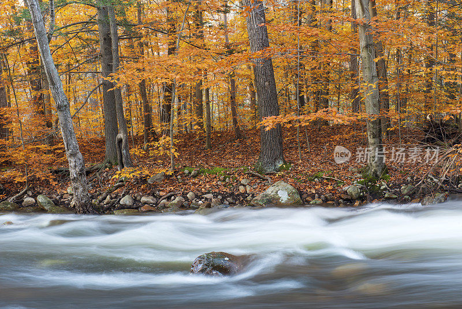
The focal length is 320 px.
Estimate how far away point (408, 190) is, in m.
7.566
